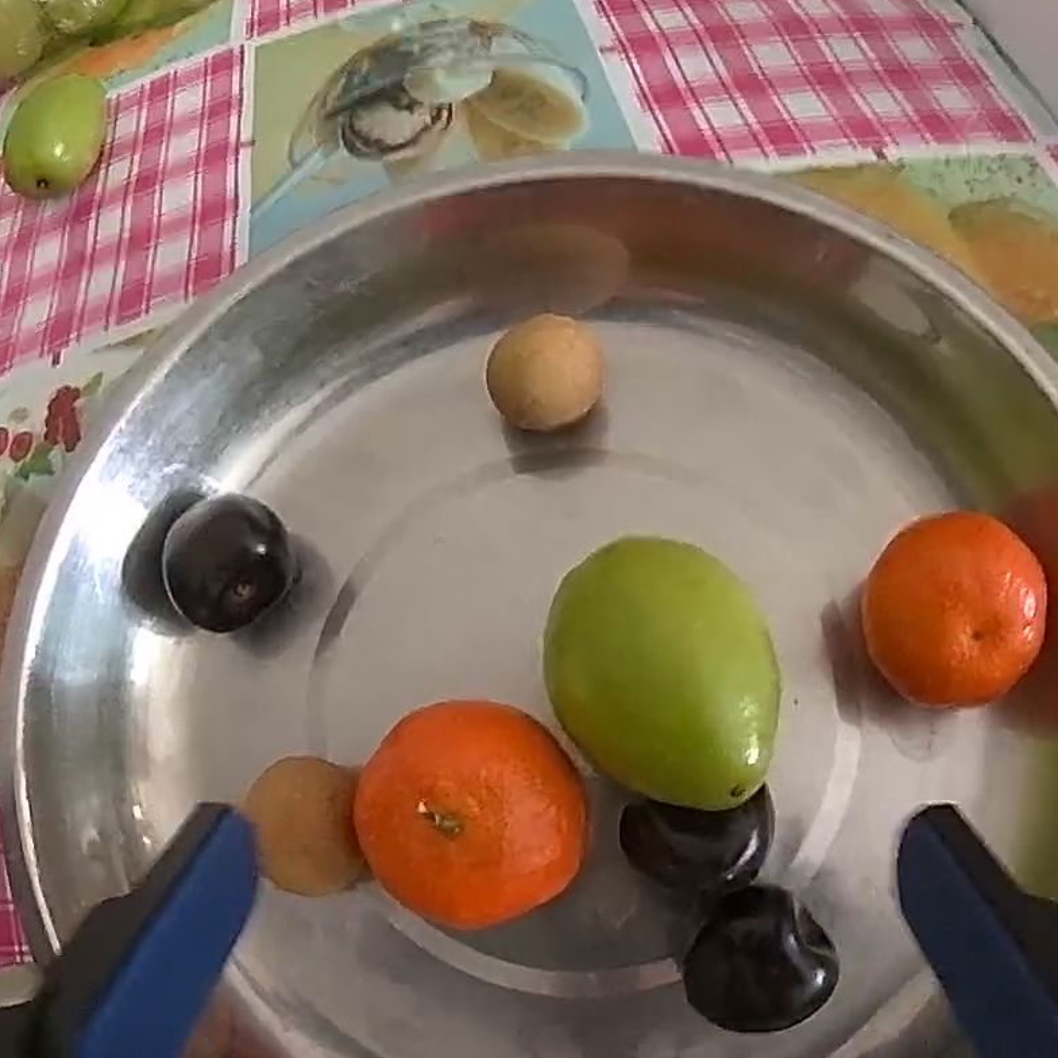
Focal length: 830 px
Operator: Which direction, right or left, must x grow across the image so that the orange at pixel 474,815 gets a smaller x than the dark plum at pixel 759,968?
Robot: right
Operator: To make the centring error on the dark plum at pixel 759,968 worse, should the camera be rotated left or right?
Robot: left
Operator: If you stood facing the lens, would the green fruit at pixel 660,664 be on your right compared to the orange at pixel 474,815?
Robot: no
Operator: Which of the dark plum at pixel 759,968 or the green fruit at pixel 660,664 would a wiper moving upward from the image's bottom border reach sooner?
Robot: the dark plum
